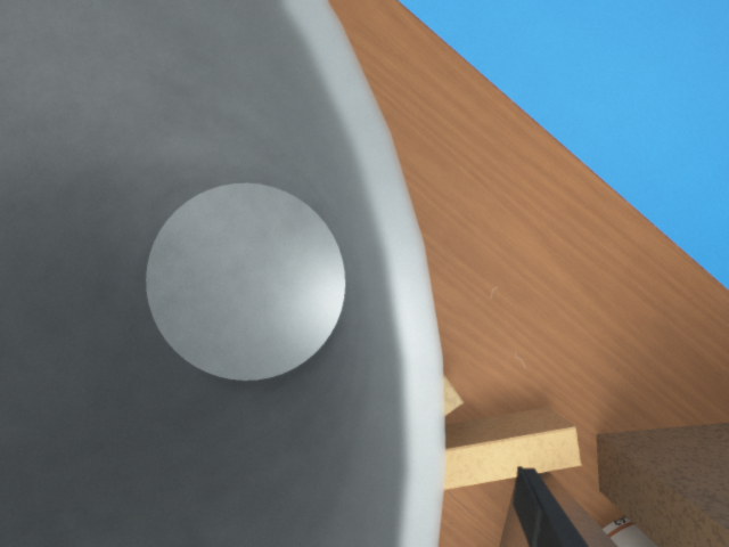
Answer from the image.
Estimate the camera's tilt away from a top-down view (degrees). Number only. 3
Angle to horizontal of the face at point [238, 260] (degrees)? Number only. 0
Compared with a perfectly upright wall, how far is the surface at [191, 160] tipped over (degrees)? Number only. 3
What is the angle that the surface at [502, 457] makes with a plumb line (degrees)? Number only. 90
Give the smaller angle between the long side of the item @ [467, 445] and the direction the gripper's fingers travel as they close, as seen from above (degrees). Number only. 10
